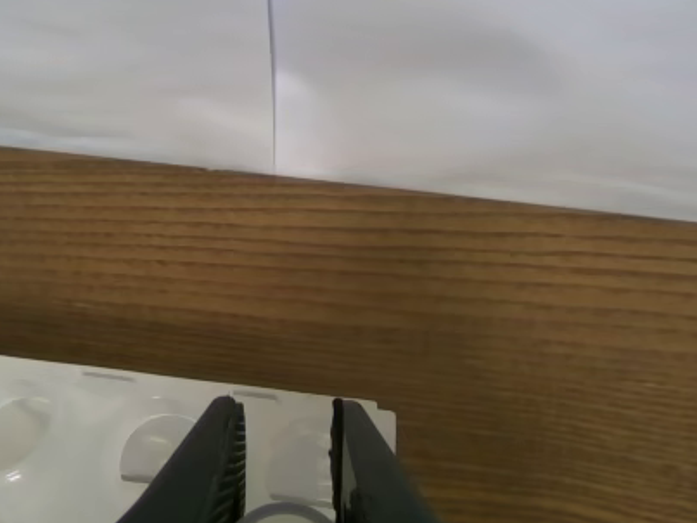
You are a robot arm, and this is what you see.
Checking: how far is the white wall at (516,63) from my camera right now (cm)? The depth is 22 centimeters.
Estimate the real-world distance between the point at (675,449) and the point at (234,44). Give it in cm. Roughly 23 centimeters in a straight line.
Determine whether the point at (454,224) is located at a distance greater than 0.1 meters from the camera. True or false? True
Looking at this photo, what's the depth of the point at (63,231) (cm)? The point at (63,231) sits about 25 centimeters away.
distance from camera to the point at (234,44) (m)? Looks like 0.22 meters.
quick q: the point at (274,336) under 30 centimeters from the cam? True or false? True
